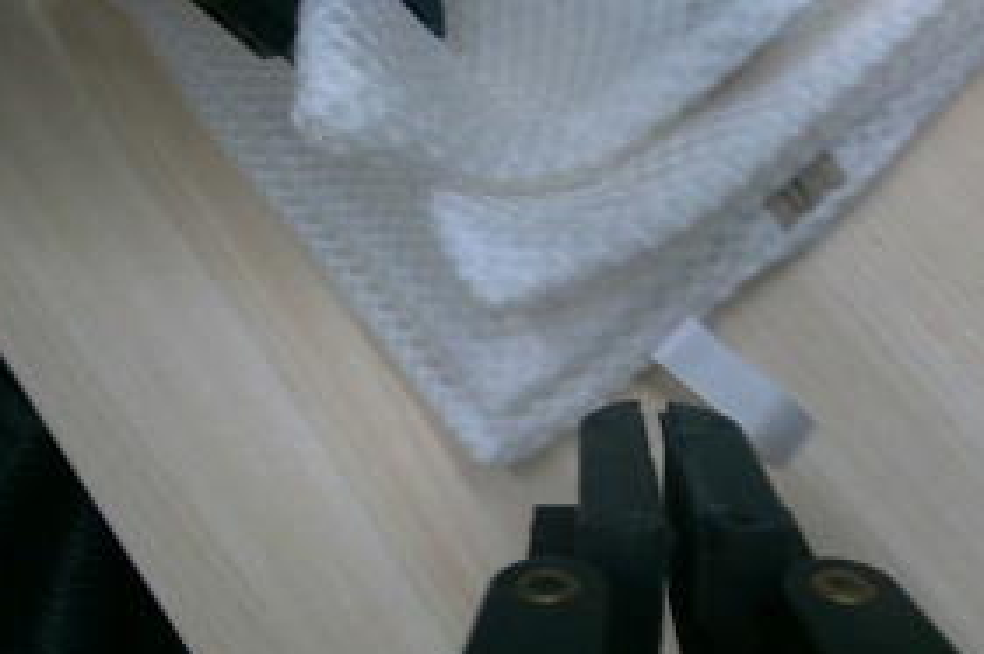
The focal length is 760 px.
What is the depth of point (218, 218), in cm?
15.7
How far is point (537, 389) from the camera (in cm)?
14.3
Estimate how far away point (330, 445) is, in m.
0.15
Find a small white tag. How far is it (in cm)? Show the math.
Location: (698, 358)
Edges: (674, 335), (798, 444)
Span in the image = sqrt((798 - 674)^2 + (444 - 335)^2) = 165 px
True span: about 3.0 cm
Distance = focal length * true span / span in the image = 760 * 3.0 / 165 = 13.8 cm
